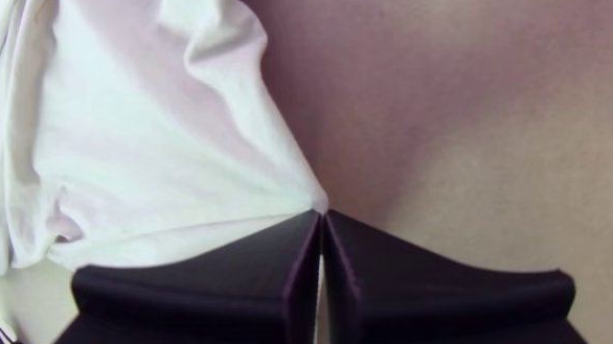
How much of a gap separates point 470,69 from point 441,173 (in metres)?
0.039

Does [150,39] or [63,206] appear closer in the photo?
[150,39]

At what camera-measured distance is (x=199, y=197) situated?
139mm

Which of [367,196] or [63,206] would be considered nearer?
[367,196]

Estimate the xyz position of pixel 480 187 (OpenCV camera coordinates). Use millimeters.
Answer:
(64, 7, 123)

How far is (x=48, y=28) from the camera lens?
153 mm

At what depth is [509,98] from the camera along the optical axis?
0.110 m

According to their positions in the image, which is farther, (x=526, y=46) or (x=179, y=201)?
(x=179, y=201)

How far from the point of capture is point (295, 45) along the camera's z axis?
13.0 centimetres

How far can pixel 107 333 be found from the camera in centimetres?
3.8

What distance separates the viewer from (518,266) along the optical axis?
0.411ft

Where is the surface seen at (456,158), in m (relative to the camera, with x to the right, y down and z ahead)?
(0.054, -0.004, 0.122)

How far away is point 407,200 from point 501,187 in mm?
37

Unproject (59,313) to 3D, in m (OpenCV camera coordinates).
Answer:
(-0.255, 0.156, 0.288)

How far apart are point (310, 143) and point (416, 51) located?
0.054 meters

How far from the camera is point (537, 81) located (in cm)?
10.4

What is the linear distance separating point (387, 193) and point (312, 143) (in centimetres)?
3.5

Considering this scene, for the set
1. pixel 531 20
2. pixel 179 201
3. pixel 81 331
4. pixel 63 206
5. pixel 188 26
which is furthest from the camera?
pixel 63 206

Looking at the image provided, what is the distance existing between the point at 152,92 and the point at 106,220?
8.4 centimetres

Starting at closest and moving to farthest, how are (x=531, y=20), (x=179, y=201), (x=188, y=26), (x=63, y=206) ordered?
(x=531, y=20)
(x=188, y=26)
(x=179, y=201)
(x=63, y=206)

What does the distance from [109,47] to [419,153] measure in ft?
0.454

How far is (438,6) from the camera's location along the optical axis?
0.357ft

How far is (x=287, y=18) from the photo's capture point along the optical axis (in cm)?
12.8
